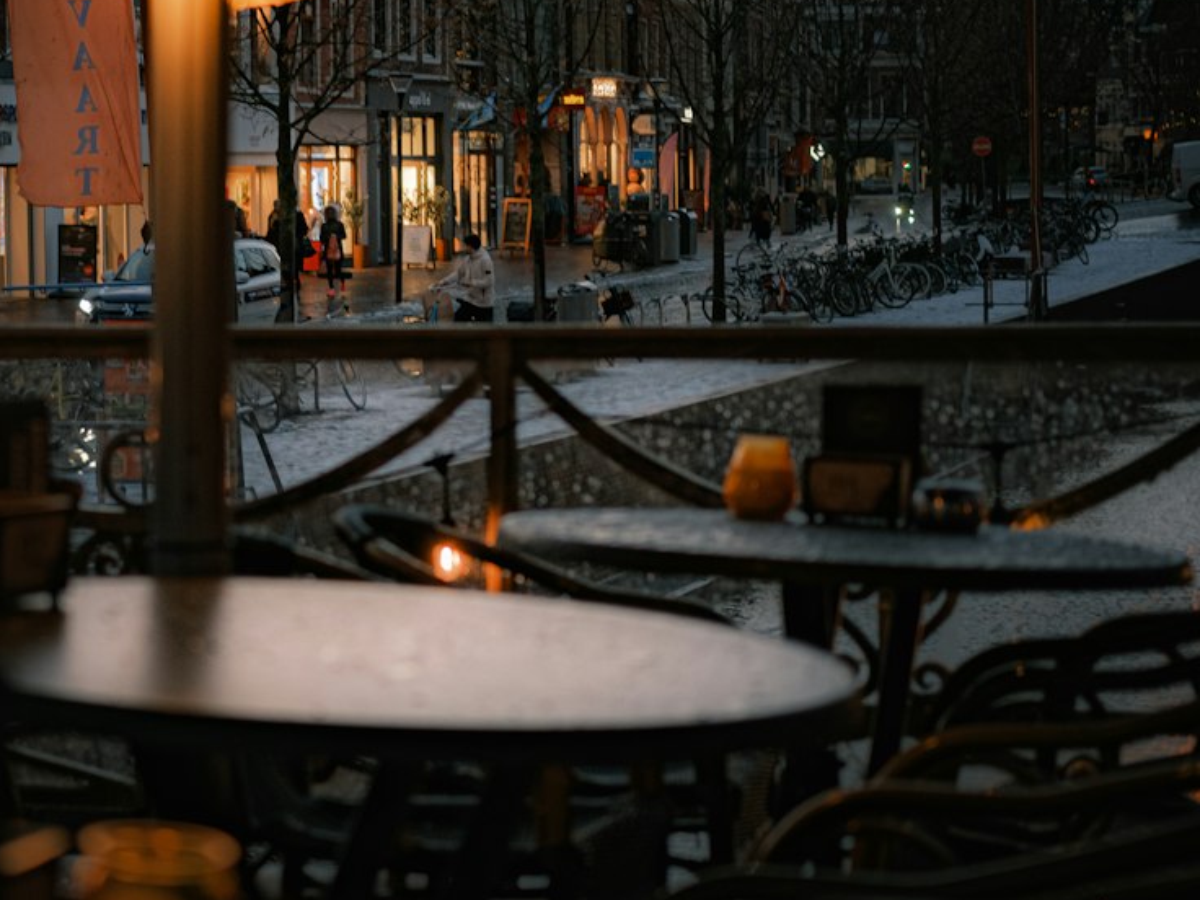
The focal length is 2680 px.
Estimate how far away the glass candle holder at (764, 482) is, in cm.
508.2
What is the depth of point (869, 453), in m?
5.184
